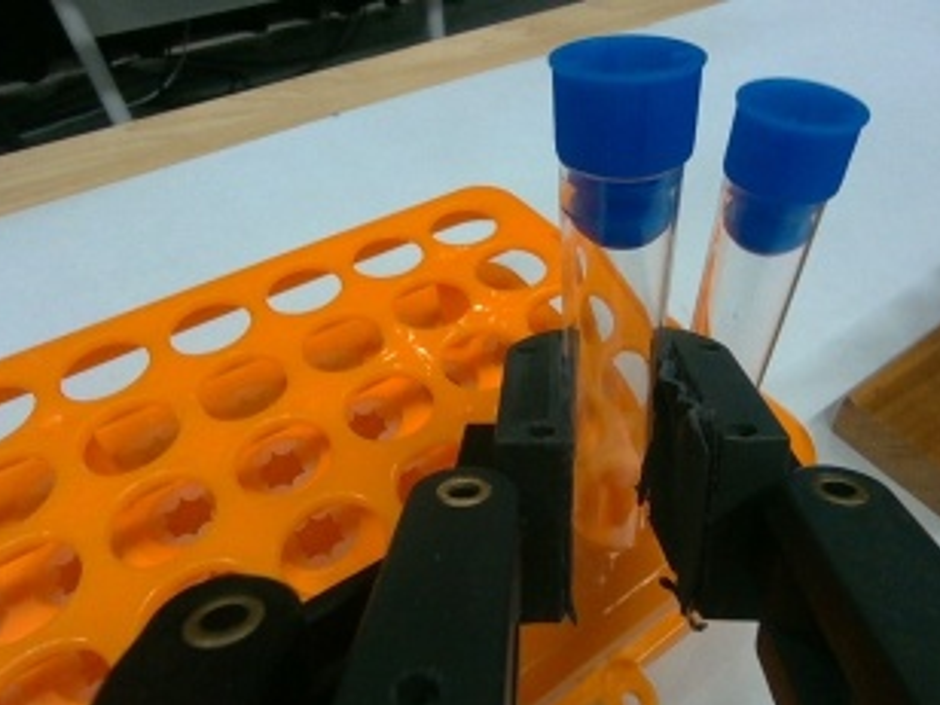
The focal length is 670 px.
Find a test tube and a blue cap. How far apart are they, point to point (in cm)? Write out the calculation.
Test tube: at (798, 117), depth ≈ 8.1 cm
Blue cap: at (627, 77), depth ≈ 5.5 cm
Offset across the image ≈ 2.5 cm
Depth offset = 8.1 − 5.5 = 2.6 cm
Straight-line distance = √(offset across the image² + depth offset²) = √(2.5² + 2.6²) = 3.6 cm
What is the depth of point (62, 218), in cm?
25.9
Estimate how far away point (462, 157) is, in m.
0.294
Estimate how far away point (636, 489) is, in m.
0.093
